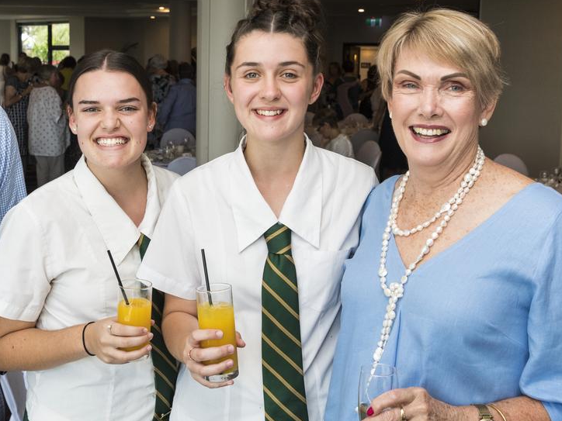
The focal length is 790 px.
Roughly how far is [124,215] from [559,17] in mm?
11029

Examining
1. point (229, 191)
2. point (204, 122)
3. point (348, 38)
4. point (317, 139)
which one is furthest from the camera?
point (348, 38)

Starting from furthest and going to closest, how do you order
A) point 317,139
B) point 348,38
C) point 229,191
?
point 348,38, point 317,139, point 229,191

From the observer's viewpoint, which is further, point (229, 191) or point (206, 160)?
point (206, 160)

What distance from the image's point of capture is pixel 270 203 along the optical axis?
1.78m

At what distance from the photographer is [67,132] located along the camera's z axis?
31.4 ft

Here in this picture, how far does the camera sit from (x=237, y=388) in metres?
1.68

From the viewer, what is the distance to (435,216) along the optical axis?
1.61 m

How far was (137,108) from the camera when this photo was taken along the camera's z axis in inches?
72.9

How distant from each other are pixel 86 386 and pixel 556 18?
11213 mm

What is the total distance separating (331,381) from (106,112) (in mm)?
787

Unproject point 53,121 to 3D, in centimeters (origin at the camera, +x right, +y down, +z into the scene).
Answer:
(-272, -107, 930)

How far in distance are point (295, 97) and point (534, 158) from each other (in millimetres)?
11175

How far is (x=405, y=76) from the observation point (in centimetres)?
158

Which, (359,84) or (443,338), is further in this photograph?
(359,84)

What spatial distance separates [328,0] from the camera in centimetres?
1607

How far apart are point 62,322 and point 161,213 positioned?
34cm

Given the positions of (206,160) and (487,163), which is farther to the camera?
(206,160)

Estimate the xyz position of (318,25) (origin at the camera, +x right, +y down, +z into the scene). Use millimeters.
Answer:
(82, -408, 1758)

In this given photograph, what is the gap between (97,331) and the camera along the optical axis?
1.61 meters

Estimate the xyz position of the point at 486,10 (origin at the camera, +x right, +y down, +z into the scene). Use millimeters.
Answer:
(3034, -2978, 12049)

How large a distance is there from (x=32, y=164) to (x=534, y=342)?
38.5 ft

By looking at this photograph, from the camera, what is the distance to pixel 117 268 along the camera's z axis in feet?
5.88
